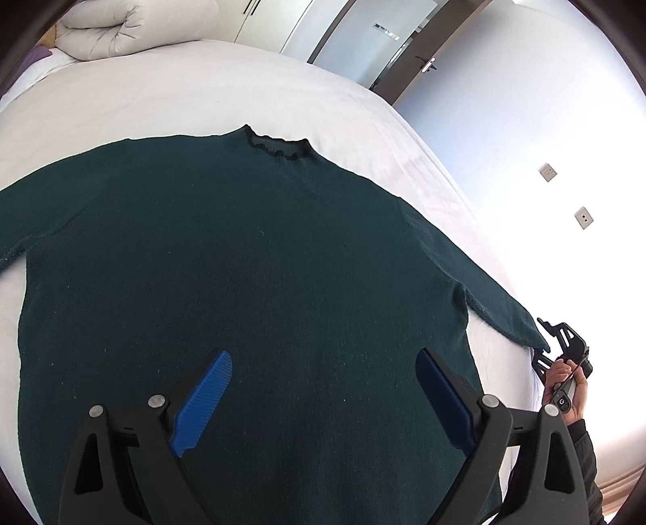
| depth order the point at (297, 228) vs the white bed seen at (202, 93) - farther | white bed seen at (202, 93) |
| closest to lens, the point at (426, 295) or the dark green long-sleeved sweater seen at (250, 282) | dark green long-sleeved sweater seen at (250, 282) |
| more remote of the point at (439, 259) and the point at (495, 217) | point at (495, 217) |
